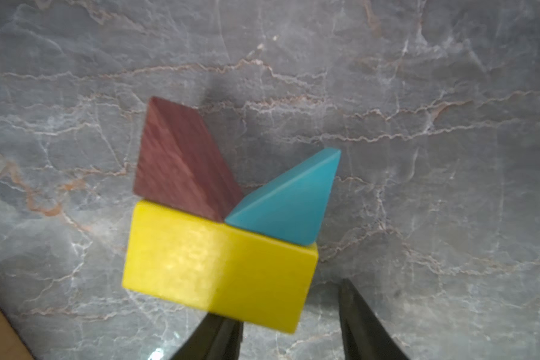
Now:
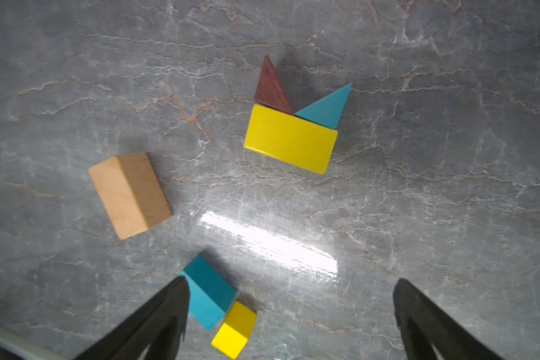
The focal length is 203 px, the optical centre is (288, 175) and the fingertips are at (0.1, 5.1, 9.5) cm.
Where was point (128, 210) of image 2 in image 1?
out of view
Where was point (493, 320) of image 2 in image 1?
out of view
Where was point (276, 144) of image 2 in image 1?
[192, 282]
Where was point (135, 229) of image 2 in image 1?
out of view
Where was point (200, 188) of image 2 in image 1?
[86, 323]
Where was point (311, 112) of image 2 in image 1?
[261, 215]
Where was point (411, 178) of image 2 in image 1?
[448, 274]
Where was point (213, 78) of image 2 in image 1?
[81, 134]
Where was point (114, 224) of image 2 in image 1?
out of view
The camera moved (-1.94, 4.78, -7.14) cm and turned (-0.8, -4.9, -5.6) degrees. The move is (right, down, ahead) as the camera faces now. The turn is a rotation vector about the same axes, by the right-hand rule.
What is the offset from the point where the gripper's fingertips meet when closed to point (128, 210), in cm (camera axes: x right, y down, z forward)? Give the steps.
In image 1: out of view, so can't triangulate
Estimated depth ≈ 16.2 cm
Right of the camera ≈ -12.8 cm
Down from the camera ≈ 2.6 cm
From the fingertips = (right, down, depth) − fingertips = (-12.8, 2.6, 16.2) − (0.1, 5.1, 9.5) = (-12.9, -2.5, 6.7) cm
Between the fingers? no
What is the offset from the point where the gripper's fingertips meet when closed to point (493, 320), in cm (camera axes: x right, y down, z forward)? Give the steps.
In image 1: out of view, so can't triangulate
Estimated depth ≈ 16.9 cm
Right of the camera ≈ 17.2 cm
Down from the camera ≈ 11.4 cm
From the fingertips = (right, down, depth) − fingertips = (17.2, 11.4, 16.9) − (0.1, 5.1, 9.5) = (17.1, 6.3, 7.4) cm
Between the fingers? no
